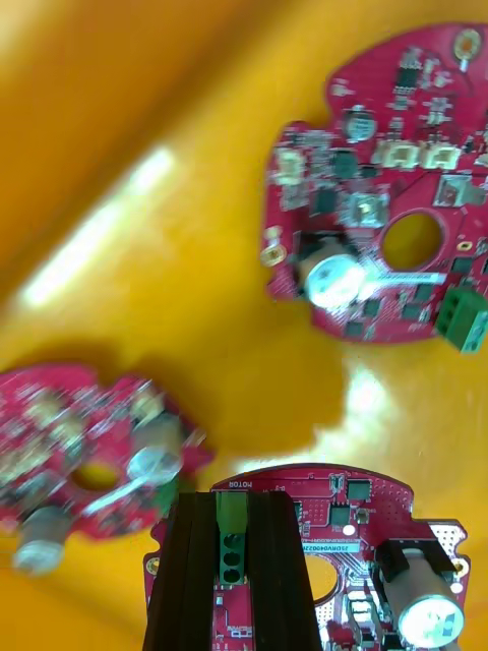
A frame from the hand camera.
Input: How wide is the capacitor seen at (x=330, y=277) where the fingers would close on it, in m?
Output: Approximately 0.015 m.
